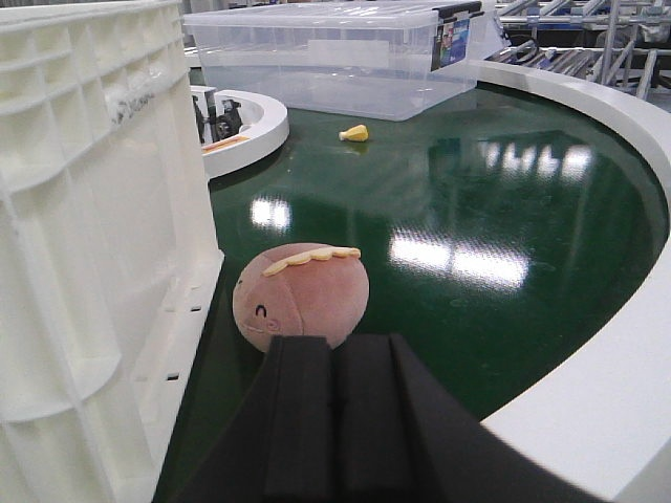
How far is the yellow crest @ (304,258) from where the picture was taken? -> 33.1 centimetres
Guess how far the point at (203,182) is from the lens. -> 43.7 centimetres
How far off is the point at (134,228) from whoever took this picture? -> 30.3 centimetres
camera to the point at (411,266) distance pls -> 47.4 centimetres
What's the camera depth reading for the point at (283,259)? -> 34.1 centimetres
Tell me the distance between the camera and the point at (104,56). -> 24.3 centimetres
